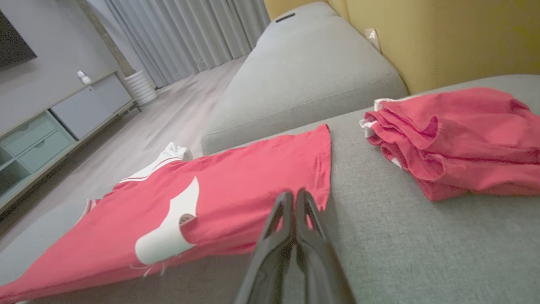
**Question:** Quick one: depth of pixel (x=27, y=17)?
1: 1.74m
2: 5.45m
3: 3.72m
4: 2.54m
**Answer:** 4

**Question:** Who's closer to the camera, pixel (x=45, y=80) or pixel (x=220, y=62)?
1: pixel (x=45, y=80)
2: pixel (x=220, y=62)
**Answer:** 1

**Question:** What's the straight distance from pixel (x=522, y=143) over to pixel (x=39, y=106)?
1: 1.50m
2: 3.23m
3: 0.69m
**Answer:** 2

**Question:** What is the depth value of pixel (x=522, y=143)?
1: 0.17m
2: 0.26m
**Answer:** 1

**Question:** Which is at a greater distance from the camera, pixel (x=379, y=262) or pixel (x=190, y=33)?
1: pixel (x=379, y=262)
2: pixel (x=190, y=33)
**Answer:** 2

